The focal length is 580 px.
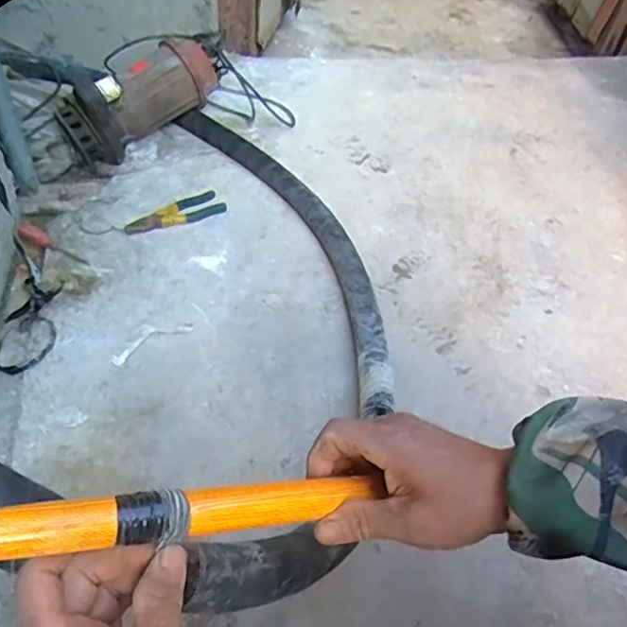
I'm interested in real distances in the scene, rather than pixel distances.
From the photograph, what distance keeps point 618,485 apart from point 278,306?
72.3cm

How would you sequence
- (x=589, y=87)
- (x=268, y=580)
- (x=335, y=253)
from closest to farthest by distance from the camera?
(x=268, y=580)
(x=335, y=253)
(x=589, y=87)

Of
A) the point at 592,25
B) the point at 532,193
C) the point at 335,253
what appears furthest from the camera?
the point at 592,25

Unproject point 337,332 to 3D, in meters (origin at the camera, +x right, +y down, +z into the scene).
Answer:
(0.039, 0.031, 0.952)

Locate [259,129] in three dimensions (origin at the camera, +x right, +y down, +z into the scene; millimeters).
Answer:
(-123, -421, 1327)

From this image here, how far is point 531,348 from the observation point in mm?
978

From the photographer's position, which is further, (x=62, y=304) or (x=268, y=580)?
(x=62, y=304)

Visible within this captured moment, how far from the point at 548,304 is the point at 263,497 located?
868 millimetres

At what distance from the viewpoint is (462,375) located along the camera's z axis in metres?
0.93

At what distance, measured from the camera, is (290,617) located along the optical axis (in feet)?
2.21

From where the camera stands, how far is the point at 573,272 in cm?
112.0

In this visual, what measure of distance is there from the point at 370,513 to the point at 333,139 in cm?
115.0

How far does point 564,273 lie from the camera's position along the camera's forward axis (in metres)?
1.12

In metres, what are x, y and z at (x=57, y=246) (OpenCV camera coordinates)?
(-0.454, -0.119, 1.035)

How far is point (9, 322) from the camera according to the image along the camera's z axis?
92.1 cm

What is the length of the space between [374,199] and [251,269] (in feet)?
1.13

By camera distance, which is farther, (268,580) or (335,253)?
(335,253)

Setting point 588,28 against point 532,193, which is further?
point 588,28

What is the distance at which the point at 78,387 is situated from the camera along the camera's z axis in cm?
84.8

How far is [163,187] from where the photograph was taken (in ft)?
3.81

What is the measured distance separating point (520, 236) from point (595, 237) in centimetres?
17.7

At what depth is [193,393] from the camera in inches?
33.89

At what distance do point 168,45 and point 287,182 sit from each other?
381 mm
